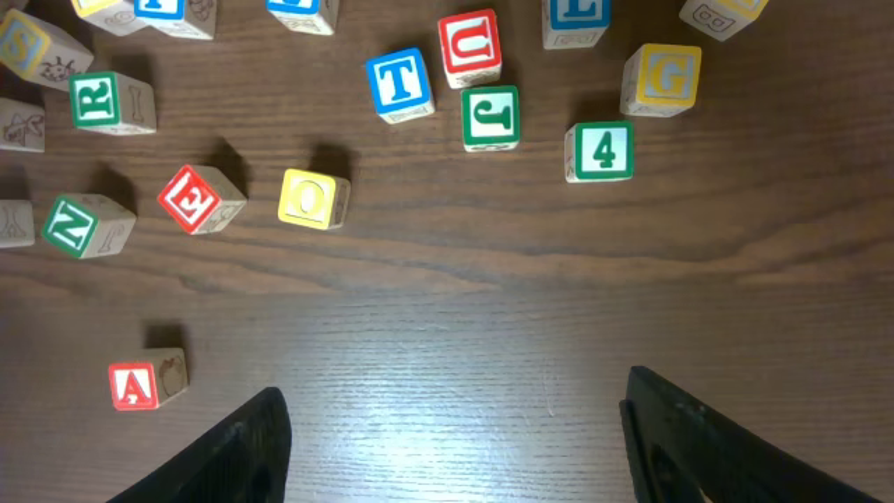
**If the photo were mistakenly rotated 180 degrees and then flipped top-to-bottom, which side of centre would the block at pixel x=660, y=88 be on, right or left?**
left

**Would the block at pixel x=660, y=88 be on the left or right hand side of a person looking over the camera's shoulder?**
right

